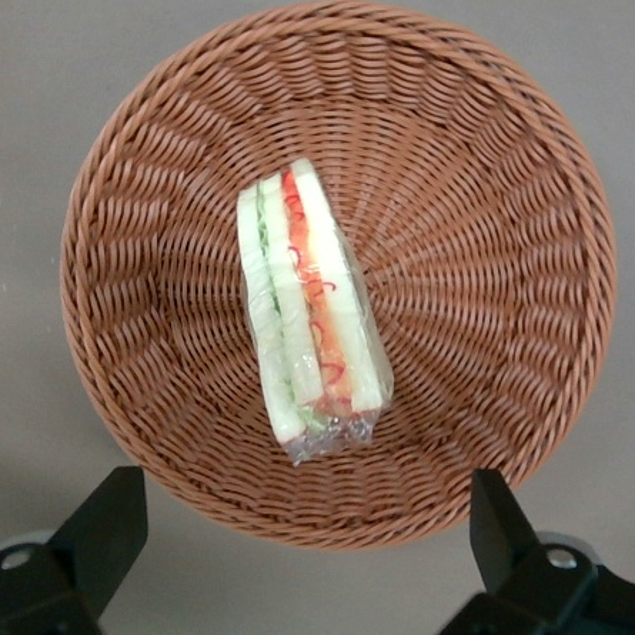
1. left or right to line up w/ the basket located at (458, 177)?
Right
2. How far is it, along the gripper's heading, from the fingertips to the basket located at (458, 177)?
17.5 cm
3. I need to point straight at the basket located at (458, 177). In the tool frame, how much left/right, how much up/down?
Right 7.4 cm and up 9.6 cm
